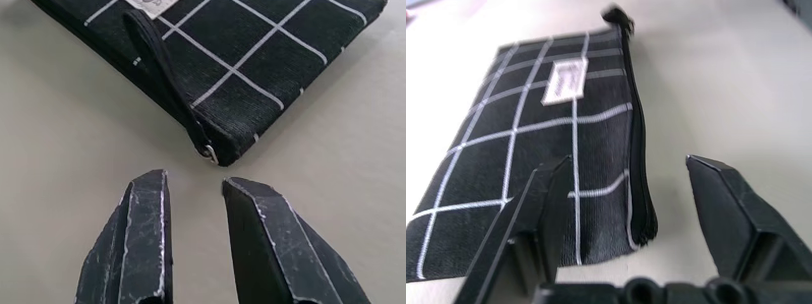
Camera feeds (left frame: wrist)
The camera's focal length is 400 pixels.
camera to the pull strap at (155, 51) distance pls
18.4 cm

What distance is the surface at (399, 137) from the camera at?
19.3 cm

For the log: distance between the surface at (226, 151) and the pull strap at (155, 51)?
5.7 cm

Checking: how far is the surface at (218, 147) from my camera right now?
19.2 cm

